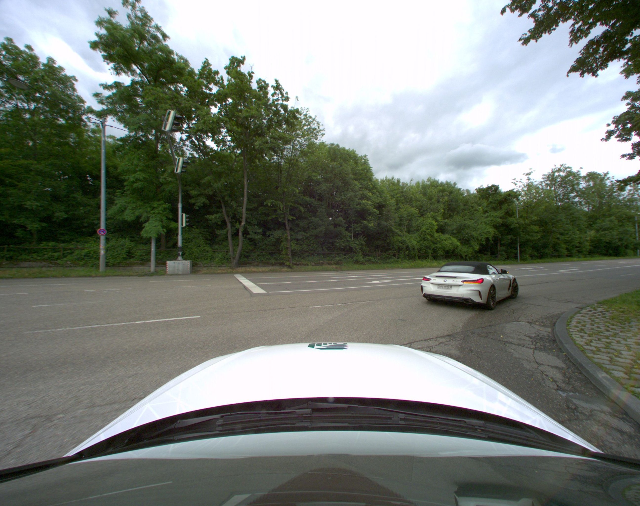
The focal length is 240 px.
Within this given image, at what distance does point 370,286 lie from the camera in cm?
1136

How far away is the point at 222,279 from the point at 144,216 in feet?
27.9

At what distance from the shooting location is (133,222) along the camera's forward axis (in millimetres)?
18630

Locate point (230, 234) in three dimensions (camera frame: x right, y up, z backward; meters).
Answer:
(-7.56, 1.32, -19.24)

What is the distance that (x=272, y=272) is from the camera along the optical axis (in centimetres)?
1926

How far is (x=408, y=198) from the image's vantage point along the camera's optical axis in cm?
3396

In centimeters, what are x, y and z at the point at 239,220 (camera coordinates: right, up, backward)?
(-783, 280, -2205)

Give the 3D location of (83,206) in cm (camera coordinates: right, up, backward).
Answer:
(-2088, 385, -2073)

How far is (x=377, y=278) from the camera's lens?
48.3ft

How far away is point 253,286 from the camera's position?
11.0 metres

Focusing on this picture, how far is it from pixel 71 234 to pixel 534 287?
1172 inches

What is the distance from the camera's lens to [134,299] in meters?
7.99

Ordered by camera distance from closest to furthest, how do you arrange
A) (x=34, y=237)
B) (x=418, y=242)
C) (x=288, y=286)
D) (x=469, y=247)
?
(x=288, y=286) < (x=34, y=237) < (x=418, y=242) < (x=469, y=247)

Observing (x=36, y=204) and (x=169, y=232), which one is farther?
(x=169, y=232)

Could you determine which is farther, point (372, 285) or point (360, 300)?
point (372, 285)

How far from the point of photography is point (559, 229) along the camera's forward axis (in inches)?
1627

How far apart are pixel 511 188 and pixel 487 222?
15.8ft

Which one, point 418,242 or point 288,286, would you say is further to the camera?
point 418,242

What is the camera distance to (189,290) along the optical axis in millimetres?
9953

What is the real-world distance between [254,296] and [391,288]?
5.80 meters

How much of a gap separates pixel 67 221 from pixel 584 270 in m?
43.8

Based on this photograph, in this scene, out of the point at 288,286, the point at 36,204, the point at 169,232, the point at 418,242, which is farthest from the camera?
the point at 418,242

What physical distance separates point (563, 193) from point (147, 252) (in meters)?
51.6
